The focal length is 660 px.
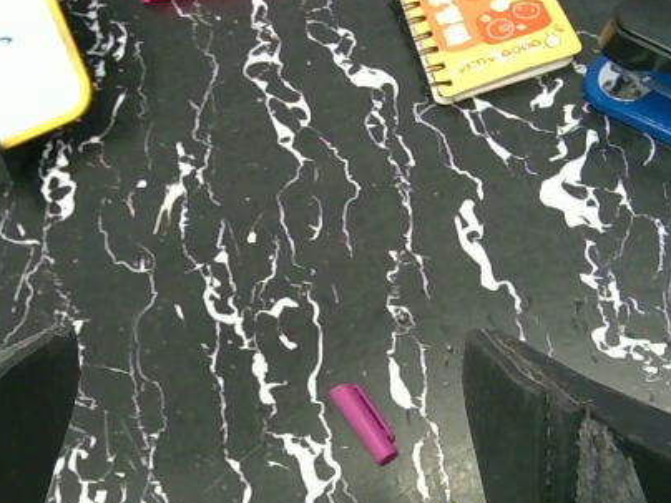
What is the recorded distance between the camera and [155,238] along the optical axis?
394 mm

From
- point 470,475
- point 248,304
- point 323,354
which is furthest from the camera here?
point 248,304

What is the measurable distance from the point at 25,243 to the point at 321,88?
0.22 m

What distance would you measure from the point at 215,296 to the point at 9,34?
8.76 inches

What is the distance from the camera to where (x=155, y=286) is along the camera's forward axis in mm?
381

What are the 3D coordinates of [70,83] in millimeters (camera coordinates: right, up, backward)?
(-171, 108, -414)

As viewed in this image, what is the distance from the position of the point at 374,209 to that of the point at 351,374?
0.304ft

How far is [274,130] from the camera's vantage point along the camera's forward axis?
0.40 meters

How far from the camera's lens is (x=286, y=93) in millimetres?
412

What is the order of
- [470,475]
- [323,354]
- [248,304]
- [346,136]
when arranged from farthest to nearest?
[346,136] → [248,304] → [323,354] → [470,475]

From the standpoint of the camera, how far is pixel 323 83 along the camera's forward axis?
40.9 cm

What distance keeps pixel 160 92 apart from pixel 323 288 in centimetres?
19.1

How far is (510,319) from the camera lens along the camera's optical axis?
12.72 inches

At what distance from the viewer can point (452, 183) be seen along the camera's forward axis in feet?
1.18

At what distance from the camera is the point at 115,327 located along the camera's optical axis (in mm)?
377

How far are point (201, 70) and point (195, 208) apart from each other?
105mm

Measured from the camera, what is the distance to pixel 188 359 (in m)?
0.36

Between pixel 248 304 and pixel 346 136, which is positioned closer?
pixel 248 304

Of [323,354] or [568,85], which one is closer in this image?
[323,354]

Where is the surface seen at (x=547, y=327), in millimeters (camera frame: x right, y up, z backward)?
(101, -37, -317)

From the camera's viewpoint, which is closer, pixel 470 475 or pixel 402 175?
pixel 470 475

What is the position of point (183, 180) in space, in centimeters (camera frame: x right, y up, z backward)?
(-9.5, 4.5, -40.7)

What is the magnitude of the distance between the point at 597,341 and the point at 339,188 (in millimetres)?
158
